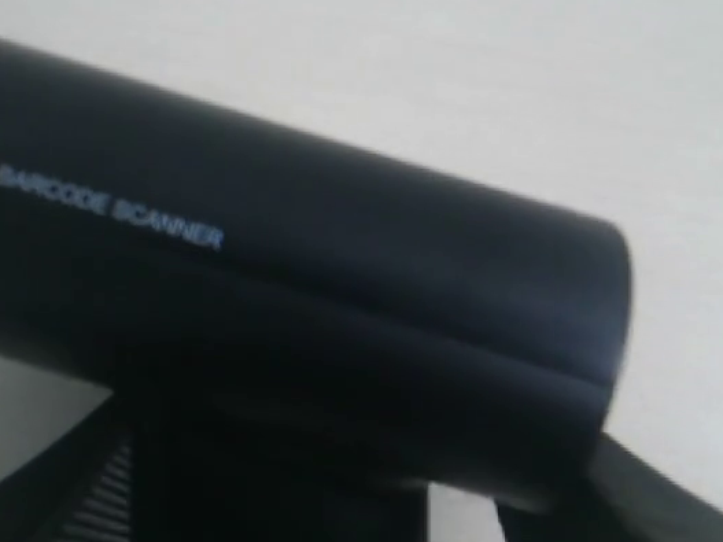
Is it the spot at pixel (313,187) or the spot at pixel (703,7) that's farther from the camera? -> the spot at pixel (703,7)
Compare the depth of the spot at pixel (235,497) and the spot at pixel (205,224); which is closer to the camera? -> the spot at pixel (205,224)
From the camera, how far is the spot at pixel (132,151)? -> 7.1cm
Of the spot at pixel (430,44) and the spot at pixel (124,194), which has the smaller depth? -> the spot at pixel (124,194)
